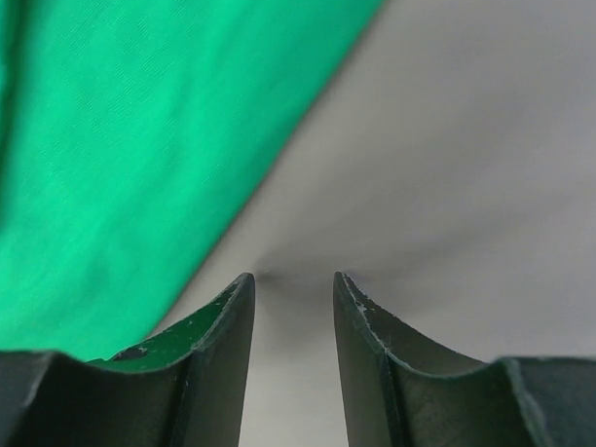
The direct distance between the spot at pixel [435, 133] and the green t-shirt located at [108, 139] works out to eleven centimetres.
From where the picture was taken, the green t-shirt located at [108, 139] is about thirteen centimetres away.
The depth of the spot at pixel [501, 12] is twelve centimetres.
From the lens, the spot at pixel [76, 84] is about thirteen centimetres away.
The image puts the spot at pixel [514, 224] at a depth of fourteen centimetres.
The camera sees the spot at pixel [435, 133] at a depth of thirteen centimetres.
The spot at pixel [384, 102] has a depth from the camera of thirteen centimetres.
